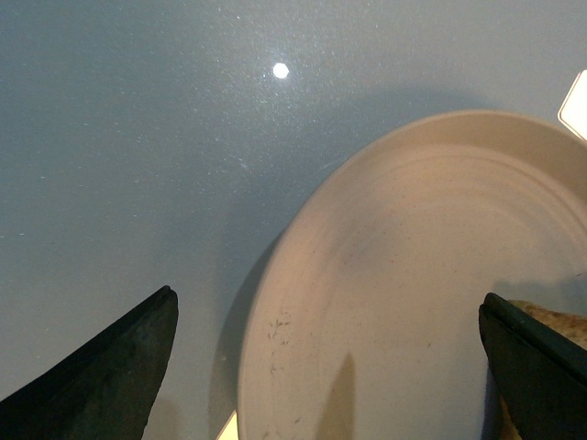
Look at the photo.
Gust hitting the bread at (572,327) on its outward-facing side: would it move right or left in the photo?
left
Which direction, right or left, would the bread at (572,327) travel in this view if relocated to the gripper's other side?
left
